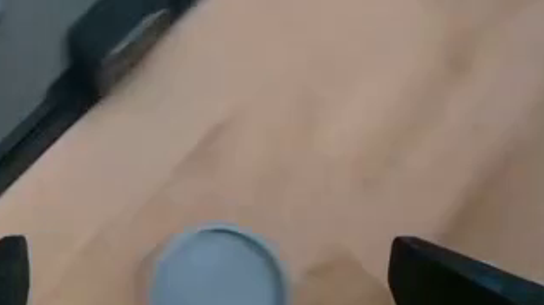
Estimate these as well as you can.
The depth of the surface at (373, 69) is 35.2 cm.
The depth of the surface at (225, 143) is 31.1 cm.
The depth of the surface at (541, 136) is 38.2 cm.
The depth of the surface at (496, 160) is 36.7 cm.
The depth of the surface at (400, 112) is 35.2 cm.
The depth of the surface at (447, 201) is 34.9 cm.
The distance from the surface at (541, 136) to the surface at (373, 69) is 11.7 cm.
